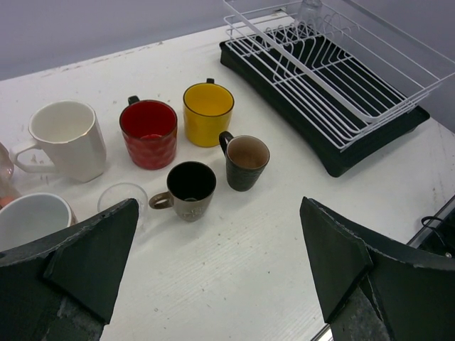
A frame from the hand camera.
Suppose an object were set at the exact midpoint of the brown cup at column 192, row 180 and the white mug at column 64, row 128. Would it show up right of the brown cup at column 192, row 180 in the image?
no

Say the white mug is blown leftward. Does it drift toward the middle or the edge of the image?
the edge

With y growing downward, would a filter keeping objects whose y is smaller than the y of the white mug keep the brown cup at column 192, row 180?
no

